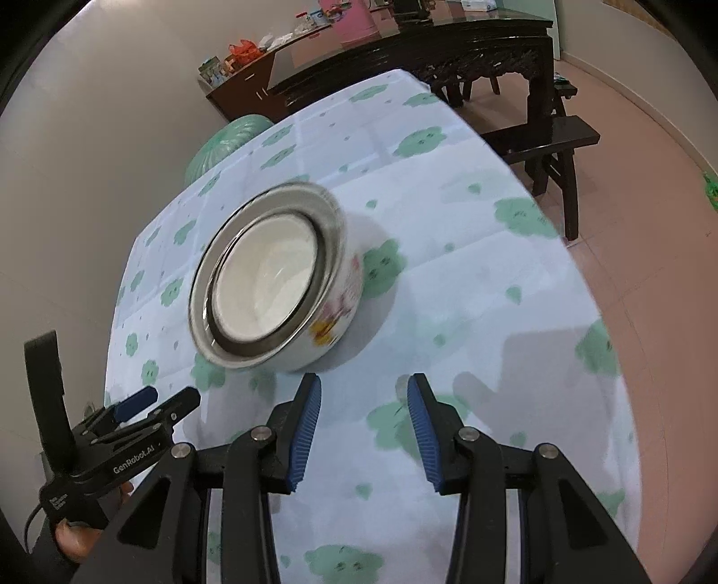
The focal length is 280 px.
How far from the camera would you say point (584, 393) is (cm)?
13.3 cm
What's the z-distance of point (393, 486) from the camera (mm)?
161 mm
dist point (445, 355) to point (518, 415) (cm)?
6.6 cm
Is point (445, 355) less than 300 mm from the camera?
yes
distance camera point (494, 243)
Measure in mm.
193 mm
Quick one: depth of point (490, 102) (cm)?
130.5 cm
